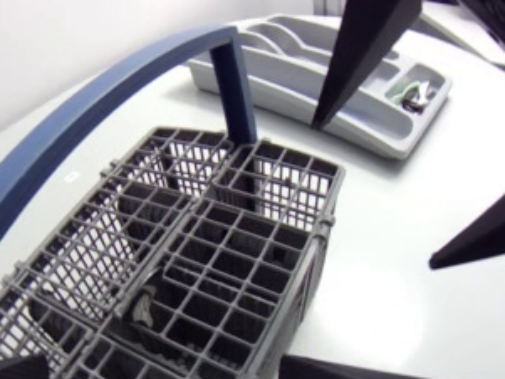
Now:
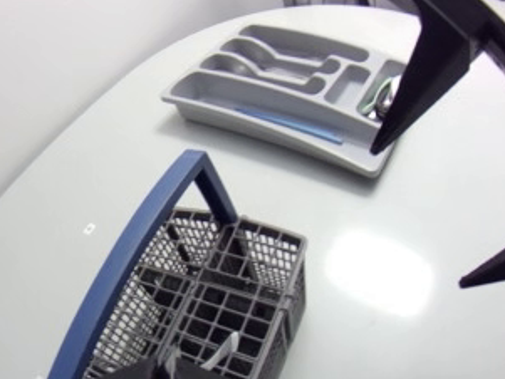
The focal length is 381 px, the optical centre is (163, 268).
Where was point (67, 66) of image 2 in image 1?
[84, 25]
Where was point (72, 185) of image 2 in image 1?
hidden
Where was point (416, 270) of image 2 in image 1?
hidden
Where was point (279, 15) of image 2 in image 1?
[308, 19]
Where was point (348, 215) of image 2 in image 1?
[369, 196]
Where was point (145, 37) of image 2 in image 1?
[168, 17]
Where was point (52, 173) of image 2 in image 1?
hidden
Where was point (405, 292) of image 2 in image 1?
[435, 281]
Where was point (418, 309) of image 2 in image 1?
[451, 301]
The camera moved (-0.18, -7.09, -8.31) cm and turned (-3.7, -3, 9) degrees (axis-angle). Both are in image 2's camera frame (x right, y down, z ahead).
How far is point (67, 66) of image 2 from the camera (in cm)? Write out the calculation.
In image 1: (84, 25)
Lens distortion: too large to triangulate
Depth by eye ~ 68.1 cm
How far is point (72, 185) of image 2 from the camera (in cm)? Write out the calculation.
In image 1: hidden, so can't triangulate
Depth by eye ~ 62.0 cm
